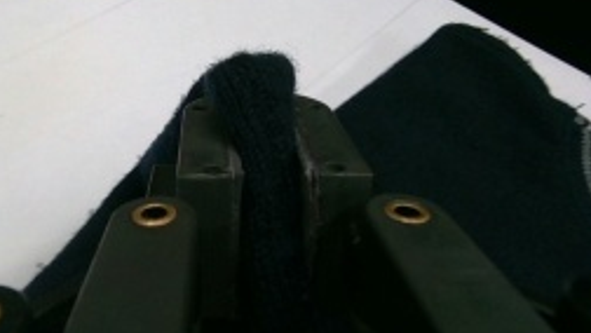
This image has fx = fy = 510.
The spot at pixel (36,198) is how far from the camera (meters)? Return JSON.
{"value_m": 0.178}
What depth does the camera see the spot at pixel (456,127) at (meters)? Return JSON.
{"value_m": 0.230}
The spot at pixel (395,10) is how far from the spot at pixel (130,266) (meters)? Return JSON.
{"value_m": 0.272}
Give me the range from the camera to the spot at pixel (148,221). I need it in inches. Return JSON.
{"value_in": 3.0}
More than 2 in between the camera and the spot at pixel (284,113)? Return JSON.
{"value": true}
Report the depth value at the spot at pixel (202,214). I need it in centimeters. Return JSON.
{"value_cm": 8.8}
